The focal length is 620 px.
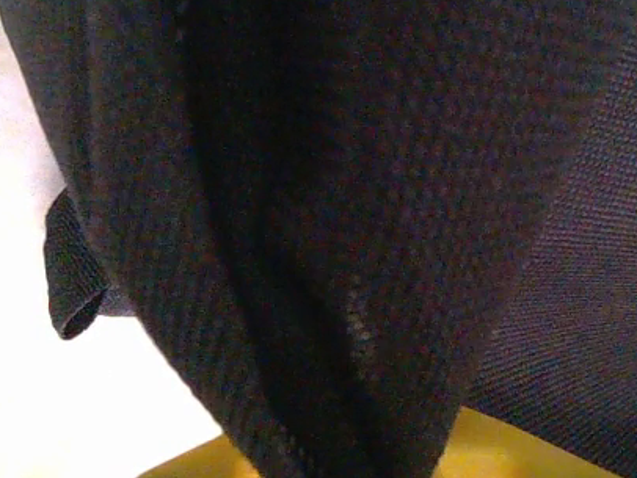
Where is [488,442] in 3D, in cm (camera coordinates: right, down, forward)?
(2.0, 2.4, 7.4)

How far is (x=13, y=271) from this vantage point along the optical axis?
6.86 inches

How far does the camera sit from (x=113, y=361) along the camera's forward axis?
19.1 centimetres

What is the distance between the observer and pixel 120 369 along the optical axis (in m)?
0.192

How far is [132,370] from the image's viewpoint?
194 mm

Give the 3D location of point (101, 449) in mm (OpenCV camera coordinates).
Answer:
(-66, 64, 199)

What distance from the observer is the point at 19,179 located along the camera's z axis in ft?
0.548

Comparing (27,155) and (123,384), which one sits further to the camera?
(123,384)

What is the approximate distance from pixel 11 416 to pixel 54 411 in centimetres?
1.1

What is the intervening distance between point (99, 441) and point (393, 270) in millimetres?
166

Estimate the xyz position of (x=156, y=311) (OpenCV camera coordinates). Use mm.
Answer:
(-15, 7, 60)

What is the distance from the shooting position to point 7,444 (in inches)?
7.45

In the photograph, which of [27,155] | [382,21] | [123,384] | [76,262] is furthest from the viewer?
[123,384]

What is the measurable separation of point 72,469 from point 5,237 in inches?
2.98

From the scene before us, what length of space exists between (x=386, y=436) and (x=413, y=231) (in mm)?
22

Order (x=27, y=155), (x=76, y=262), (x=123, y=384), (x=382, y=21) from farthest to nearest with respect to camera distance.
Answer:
(x=123, y=384) → (x=27, y=155) → (x=76, y=262) → (x=382, y=21)

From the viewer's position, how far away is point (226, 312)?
5.9cm

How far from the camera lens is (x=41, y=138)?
0.165 meters

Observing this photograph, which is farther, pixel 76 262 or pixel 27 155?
pixel 27 155

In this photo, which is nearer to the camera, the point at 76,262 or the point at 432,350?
the point at 432,350

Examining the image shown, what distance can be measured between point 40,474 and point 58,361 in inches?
1.45

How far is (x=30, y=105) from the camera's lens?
162mm

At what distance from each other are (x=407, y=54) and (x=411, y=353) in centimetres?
3.0
